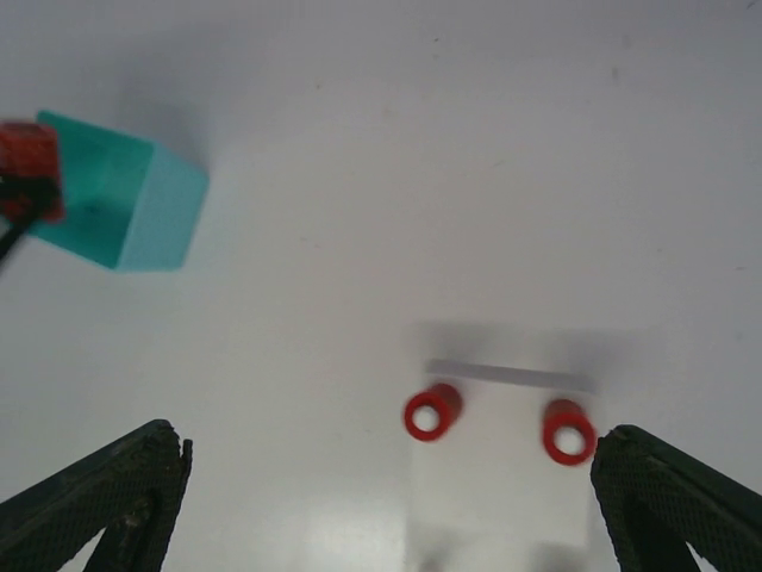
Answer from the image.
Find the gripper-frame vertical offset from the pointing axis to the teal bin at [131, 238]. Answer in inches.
2.1 in down.
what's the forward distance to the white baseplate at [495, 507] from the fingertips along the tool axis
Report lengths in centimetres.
14.5 cm.
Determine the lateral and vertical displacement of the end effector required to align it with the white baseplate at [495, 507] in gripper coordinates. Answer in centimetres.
7.6 cm right; 20.0 cm down.
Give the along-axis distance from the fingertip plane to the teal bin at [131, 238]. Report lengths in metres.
0.269 m.
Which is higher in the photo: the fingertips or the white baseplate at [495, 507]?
The fingertips.
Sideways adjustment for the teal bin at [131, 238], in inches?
7.7 in left.
